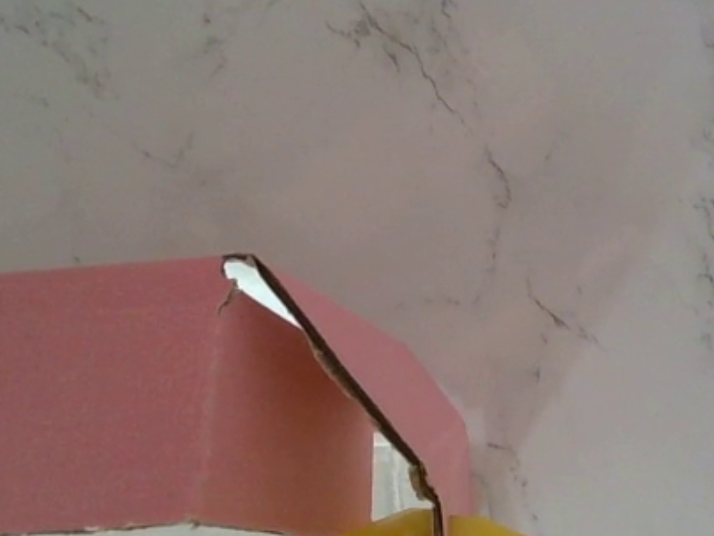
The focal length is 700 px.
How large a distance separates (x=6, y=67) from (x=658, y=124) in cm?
20.5

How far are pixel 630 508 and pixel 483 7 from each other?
0.152 metres

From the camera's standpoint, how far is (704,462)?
0.177 m

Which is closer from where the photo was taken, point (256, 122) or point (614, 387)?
point (614, 387)

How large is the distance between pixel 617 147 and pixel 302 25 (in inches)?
4.09

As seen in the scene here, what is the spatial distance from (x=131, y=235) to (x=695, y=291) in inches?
6.55

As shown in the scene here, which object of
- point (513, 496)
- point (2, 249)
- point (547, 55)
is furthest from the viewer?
point (2, 249)

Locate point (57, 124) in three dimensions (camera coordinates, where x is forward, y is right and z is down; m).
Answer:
(0.230, -0.093, -0.045)

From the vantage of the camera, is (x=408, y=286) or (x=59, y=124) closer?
(x=408, y=286)

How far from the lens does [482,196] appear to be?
7.91 inches

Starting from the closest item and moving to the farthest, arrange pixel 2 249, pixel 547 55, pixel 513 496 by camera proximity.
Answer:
pixel 513 496 < pixel 547 55 < pixel 2 249

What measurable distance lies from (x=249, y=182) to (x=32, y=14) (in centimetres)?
9.5

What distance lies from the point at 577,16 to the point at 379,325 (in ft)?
0.363

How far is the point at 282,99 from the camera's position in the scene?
8.57 inches

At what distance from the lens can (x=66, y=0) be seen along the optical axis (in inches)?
9.35

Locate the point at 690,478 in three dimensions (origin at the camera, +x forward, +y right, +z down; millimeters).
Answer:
(177, 90, 57)

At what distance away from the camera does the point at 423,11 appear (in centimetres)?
21.5

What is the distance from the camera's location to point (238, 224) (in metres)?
0.213

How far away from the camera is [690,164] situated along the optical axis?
0.191m

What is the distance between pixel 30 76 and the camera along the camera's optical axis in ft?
0.770

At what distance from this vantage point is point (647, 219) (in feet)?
0.626

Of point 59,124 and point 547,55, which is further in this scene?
point 59,124

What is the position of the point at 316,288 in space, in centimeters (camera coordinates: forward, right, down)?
(20.5, -1.1, 0.6)
